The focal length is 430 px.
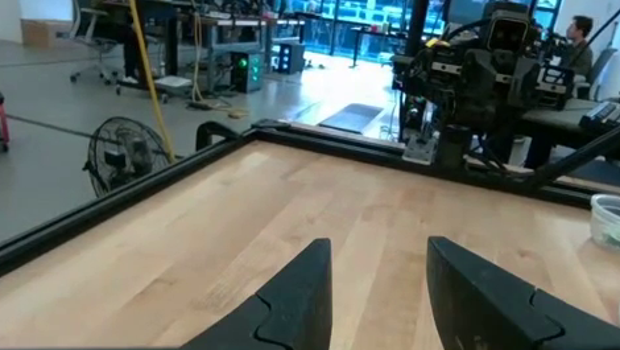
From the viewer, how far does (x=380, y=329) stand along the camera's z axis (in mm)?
360

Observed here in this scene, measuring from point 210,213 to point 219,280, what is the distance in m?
0.139

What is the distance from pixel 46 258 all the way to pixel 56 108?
401.4 cm

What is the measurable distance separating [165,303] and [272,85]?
192.15 inches

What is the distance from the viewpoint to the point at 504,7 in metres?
0.580

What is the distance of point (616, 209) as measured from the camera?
22.98 inches

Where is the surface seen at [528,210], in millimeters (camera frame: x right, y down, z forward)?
(339, 55, 640)

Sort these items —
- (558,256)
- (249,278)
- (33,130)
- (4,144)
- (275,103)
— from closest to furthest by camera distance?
(249,278)
(558,256)
(4,144)
(33,130)
(275,103)

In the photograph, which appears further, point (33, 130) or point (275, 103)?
point (275, 103)

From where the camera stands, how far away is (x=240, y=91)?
16.337ft

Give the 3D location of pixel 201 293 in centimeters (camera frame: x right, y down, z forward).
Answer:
(-9.6, 10.5, 38.4)

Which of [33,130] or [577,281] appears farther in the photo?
[33,130]

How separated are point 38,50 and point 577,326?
6.702 meters

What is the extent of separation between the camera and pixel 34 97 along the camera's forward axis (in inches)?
162.19

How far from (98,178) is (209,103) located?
8.856 feet

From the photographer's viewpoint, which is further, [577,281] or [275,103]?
[275,103]

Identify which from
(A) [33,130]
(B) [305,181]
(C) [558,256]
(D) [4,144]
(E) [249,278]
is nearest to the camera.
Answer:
(E) [249,278]

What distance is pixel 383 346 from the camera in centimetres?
34.0

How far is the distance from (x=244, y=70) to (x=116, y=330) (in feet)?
15.780

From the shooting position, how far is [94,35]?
14.860 feet

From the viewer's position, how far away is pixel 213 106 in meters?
4.371

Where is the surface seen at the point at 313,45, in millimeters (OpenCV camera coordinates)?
(44, -1531, 5074)

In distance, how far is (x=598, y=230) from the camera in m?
0.555
